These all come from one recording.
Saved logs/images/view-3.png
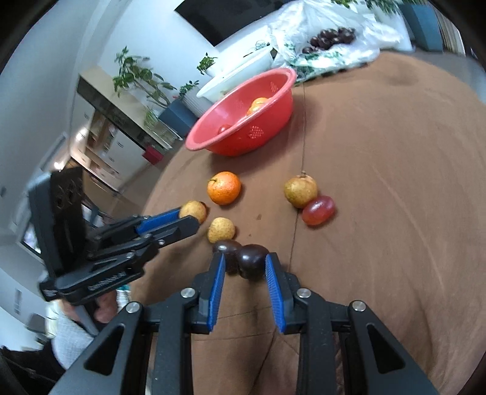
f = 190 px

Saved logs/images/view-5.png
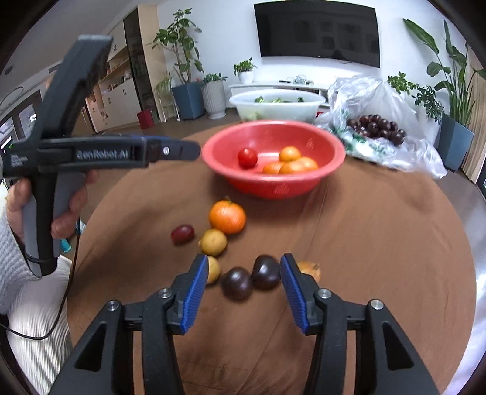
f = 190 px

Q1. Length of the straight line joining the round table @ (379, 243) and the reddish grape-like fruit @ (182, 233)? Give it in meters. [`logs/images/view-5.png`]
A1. about 0.22 meters

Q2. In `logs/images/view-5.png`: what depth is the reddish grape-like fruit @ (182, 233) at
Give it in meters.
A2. about 0.20 meters

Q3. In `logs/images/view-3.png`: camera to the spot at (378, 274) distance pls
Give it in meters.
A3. about 0.09 meters

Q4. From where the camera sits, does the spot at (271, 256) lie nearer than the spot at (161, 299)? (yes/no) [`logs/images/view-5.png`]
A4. no

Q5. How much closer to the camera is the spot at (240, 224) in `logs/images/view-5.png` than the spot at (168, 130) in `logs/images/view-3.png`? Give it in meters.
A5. 2.42 meters

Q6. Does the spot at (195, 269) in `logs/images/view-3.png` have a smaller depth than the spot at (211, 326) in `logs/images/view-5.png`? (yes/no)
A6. no

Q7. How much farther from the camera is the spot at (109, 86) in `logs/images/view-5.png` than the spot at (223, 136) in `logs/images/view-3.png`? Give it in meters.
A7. 2.39 meters

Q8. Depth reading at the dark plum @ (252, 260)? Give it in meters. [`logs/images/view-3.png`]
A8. about 0.12 meters

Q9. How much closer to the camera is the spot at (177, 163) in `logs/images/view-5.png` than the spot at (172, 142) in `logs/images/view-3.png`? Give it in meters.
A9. 2.49 meters

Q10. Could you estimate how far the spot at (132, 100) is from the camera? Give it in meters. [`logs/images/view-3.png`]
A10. about 2.25 meters

